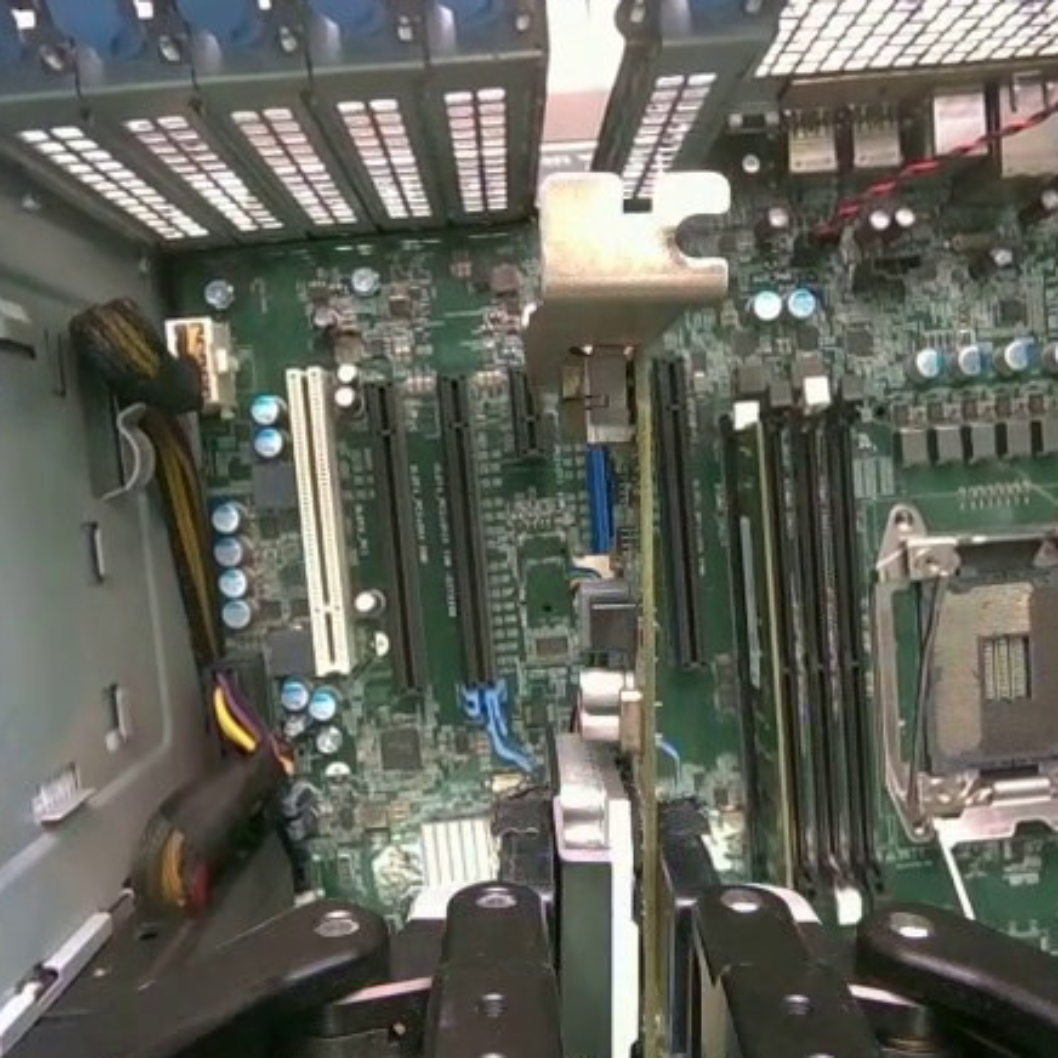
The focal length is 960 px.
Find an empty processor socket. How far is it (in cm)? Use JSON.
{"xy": [1010, 661], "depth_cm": 28.6}
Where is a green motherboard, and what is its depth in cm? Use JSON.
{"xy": [450, 333], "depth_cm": 27.7}
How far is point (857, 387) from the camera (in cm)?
26.2
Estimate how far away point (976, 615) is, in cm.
28.4
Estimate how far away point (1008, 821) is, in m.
0.28
